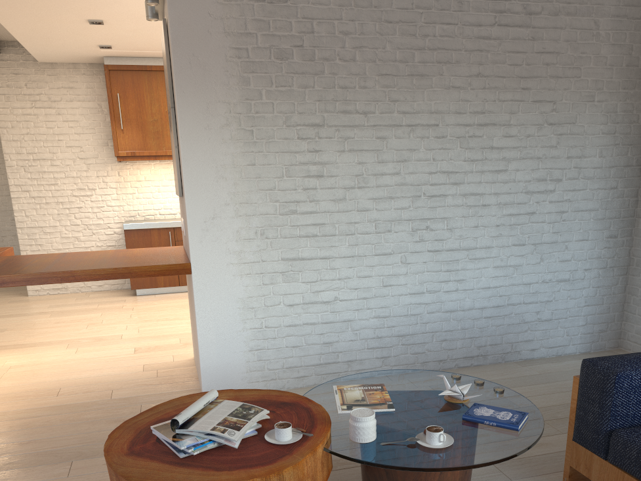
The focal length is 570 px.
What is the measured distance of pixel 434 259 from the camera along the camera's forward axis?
159 inches

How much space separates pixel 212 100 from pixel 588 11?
8.45 ft

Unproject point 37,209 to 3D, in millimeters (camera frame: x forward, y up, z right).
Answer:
(7426, 387, -3591)

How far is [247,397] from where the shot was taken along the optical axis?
2.54 metres

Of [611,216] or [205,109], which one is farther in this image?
[611,216]

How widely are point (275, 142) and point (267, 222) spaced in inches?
19.2

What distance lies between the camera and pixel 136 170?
7714 mm

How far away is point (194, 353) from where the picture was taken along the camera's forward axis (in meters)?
4.43

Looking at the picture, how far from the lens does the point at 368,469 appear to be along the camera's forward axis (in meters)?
2.37

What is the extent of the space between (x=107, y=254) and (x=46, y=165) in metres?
3.92

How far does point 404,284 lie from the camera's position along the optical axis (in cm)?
400

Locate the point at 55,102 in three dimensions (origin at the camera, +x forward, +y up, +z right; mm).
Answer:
(7401, 1654, -3249)

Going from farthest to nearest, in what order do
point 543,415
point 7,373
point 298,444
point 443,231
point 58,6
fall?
point 58,6, point 7,373, point 443,231, point 543,415, point 298,444

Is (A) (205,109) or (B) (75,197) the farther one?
(B) (75,197)

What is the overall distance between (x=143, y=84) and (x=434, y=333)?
4.98 meters

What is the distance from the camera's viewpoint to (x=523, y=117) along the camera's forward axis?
13.5ft

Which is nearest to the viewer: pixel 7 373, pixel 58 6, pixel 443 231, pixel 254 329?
pixel 254 329

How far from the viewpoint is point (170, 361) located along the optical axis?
454cm

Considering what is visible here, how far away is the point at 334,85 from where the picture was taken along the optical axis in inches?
147

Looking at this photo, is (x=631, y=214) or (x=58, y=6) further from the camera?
(x=58, y=6)

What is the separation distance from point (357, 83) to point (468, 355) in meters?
2.05

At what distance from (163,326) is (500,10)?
3963 millimetres

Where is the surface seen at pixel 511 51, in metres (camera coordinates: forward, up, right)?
(4.03, 1.21, 1.25)
